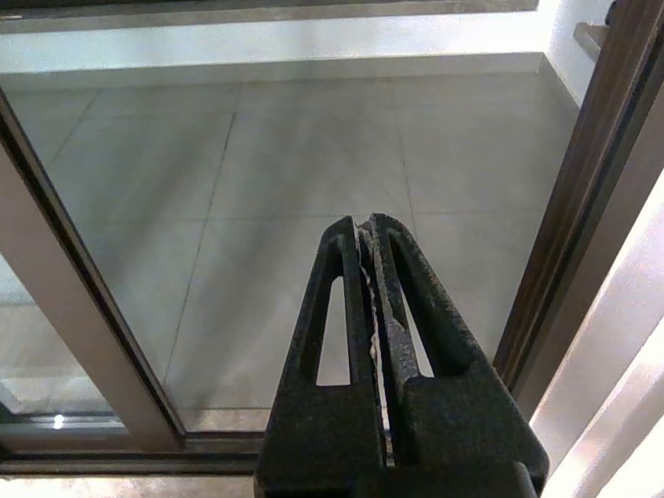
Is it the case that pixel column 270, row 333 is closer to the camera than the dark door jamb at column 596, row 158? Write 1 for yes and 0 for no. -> 0
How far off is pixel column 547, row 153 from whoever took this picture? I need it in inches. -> 65
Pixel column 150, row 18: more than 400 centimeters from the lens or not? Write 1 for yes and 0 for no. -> 0
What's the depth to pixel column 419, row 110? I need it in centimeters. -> 183
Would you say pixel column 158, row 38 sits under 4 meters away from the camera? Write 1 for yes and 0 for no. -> 1
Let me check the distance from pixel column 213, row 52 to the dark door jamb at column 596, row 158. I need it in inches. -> 73
